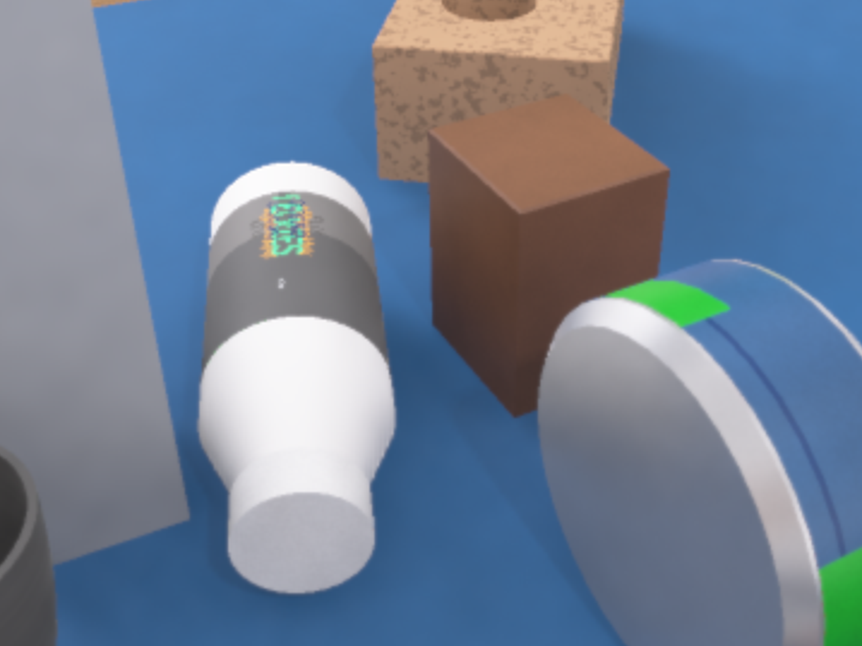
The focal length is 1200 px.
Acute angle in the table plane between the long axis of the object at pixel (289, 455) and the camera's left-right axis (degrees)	84
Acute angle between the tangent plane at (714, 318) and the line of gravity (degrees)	88
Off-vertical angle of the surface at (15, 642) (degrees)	5
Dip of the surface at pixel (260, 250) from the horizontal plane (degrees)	17
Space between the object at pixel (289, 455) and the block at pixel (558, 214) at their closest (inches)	0.6
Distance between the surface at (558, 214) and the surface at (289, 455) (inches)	3.3
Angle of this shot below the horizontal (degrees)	37
